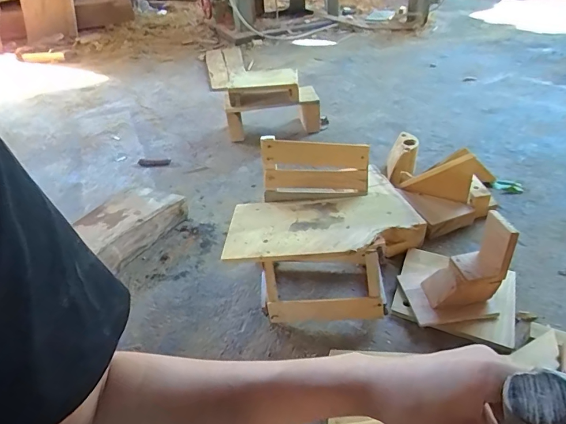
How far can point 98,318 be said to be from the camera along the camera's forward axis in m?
0.296

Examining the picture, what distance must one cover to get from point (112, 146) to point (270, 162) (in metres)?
0.897

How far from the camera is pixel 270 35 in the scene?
103.97 inches

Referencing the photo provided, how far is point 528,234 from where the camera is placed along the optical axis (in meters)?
0.946

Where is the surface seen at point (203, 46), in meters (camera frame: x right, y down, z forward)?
(-0.513, -1.063, 2.557)

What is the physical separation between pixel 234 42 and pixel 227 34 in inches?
5.41

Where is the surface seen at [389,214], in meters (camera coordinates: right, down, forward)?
(0.195, 0.004, 0.728)

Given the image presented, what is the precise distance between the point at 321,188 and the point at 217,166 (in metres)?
0.581

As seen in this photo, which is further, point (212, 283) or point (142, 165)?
point (142, 165)

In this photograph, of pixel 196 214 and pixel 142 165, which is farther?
pixel 142 165

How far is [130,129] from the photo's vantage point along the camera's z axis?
5.135ft

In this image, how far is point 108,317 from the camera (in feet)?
1.004

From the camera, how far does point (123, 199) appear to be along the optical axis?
1029 mm

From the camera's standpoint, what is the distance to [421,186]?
3.285 feet

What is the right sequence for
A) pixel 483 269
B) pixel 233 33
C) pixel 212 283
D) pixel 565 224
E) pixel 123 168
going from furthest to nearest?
pixel 233 33 → pixel 123 168 → pixel 565 224 → pixel 212 283 → pixel 483 269

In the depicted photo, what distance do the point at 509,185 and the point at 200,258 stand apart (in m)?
0.863

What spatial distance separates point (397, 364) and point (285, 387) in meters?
0.082

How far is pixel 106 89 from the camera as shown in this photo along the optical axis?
6.392 feet

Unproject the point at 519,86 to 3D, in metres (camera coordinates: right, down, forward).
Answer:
(1.081, -0.575, 1.800)

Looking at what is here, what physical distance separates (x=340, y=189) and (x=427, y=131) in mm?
798

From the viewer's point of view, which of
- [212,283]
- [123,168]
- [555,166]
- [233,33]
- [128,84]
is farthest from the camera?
[233,33]

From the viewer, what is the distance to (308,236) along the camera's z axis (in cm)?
68.6

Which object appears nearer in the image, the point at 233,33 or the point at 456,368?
the point at 456,368
